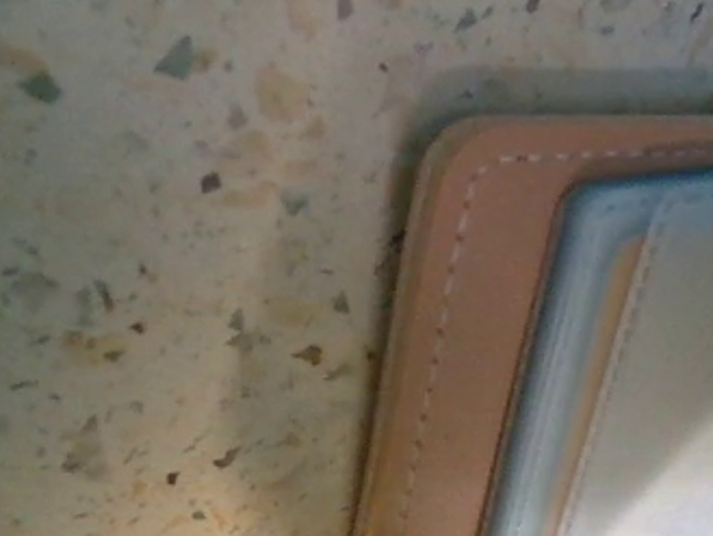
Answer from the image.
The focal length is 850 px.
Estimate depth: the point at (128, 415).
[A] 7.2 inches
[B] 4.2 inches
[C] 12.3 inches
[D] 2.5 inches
D
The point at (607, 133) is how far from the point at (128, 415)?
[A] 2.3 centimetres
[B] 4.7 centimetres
B
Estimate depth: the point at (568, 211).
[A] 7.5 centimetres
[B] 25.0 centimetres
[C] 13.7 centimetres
A
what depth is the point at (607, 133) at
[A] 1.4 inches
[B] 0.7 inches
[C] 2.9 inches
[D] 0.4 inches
C
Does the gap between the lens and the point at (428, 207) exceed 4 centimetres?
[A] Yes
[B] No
A
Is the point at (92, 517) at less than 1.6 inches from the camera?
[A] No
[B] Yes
A
